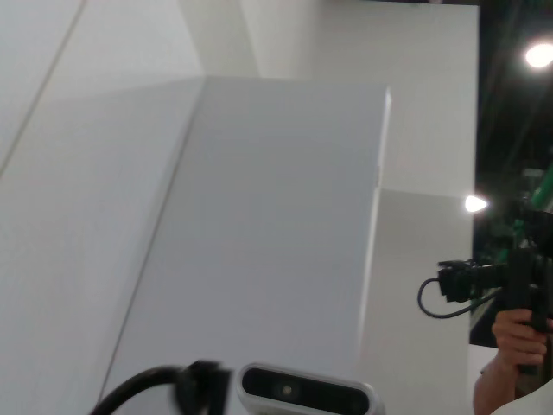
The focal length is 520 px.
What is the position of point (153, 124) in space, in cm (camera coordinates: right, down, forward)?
(-20.7, -15.1, 92.9)

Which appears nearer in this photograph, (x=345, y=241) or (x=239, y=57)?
(x=345, y=241)

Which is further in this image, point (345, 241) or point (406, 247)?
point (406, 247)

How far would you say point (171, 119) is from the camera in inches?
39.40

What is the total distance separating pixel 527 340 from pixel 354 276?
265 mm

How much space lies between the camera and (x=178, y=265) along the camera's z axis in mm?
928

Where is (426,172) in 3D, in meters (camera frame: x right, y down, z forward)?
(0.615, -0.148, 2.089)

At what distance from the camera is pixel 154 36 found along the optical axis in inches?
35.74

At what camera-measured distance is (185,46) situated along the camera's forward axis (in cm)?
104.3

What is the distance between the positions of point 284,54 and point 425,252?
2.969 feet

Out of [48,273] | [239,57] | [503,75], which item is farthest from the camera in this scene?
[503,75]

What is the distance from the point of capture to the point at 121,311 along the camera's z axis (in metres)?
0.876

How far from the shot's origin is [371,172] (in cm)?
97.2

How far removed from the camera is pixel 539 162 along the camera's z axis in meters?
4.446

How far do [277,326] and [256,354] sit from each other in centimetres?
5.6

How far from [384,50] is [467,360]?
141.4 centimetres

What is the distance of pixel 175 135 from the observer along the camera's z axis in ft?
3.362

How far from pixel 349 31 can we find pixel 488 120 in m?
2.083

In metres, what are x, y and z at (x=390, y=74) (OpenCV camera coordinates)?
(0.534, -0.602, 2.354)

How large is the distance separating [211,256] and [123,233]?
158mm

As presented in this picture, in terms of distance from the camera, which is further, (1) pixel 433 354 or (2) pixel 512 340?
(1) pixel 433 354

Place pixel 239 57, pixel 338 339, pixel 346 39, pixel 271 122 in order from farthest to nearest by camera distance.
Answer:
pixel 346 39
pixel 239 57
pixel 271 122
pixel 338 339

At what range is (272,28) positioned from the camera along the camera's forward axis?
178.8 centimetres
